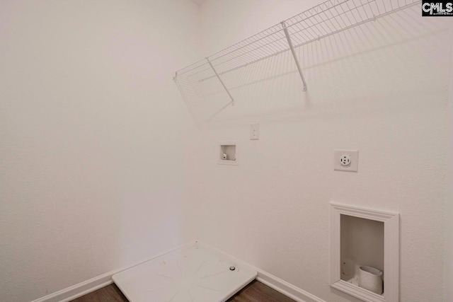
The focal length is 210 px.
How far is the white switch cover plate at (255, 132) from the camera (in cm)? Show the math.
Edge pixels: (254, 123), (254, 140)
True span ≈ 12.5 cm
Apparent span = 140 − 123 = 17 px
Distance = focal length × true span ÷ apparent span = 210 × 12.5 ÷ 17 = 154.4 cm
